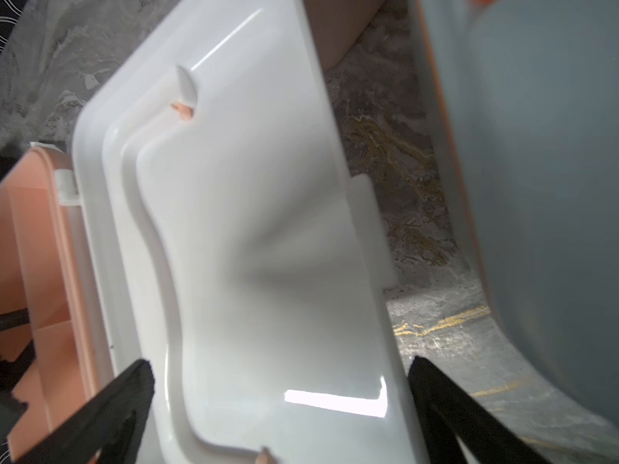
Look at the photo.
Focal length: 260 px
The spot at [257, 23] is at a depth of 11cm.
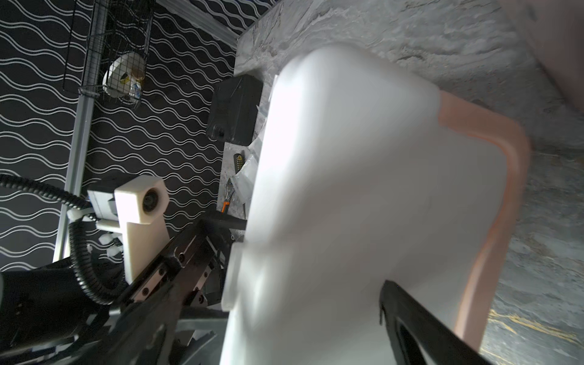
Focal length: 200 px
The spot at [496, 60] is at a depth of 24cm.
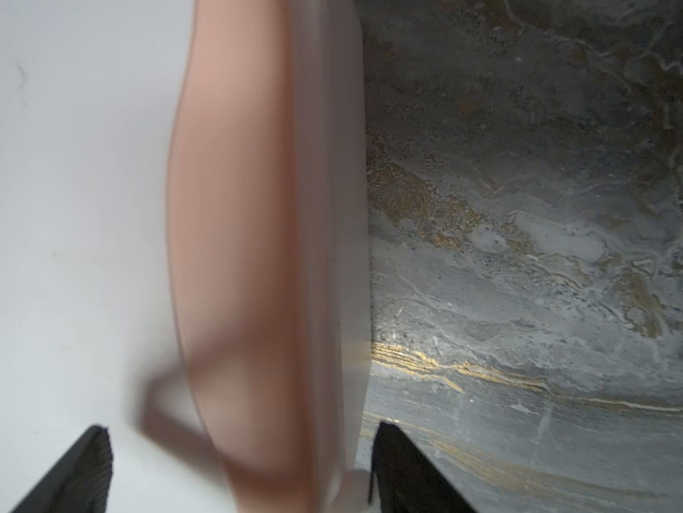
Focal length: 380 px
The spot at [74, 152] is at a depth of 7cm.
